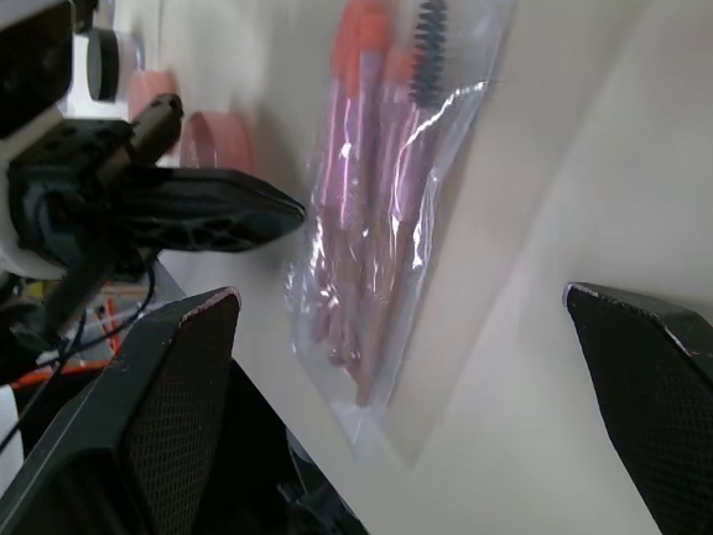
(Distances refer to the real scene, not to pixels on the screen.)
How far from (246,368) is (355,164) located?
14.8 centimetres

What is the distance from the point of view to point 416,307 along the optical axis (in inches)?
5.90

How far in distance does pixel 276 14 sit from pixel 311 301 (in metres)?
0.121

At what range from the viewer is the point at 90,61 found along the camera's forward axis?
367 millimetres

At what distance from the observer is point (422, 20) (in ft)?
0.427

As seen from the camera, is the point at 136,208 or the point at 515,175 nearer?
the point at 515,175

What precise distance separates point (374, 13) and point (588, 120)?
0.076 meters

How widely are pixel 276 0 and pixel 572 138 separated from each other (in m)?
0.149

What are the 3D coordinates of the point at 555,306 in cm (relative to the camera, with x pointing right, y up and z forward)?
(4.6, -0.9, 11.3)

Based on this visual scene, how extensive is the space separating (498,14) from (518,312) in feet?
0.237

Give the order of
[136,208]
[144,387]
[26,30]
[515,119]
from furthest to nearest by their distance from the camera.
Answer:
[136,208]
[26,30]
[515,119]
[144,387]

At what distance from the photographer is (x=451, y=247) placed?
5.34 inches

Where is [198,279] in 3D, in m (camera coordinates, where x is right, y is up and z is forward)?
(-0.099, -0.007, 0.306)

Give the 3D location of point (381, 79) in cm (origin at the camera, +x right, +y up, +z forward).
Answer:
(0.7, 5.5, 14.1)

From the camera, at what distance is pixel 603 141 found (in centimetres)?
10.0

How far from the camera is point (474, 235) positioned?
129mm

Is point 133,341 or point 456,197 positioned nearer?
point 133,341

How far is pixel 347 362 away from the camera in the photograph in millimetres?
184

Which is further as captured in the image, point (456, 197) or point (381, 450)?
point (381, 450)

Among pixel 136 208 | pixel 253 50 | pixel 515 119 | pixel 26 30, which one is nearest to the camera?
pixel 515 119

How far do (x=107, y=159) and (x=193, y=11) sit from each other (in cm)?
14.2

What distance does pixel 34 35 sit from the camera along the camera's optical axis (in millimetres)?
149

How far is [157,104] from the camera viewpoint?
21.1 centimetres
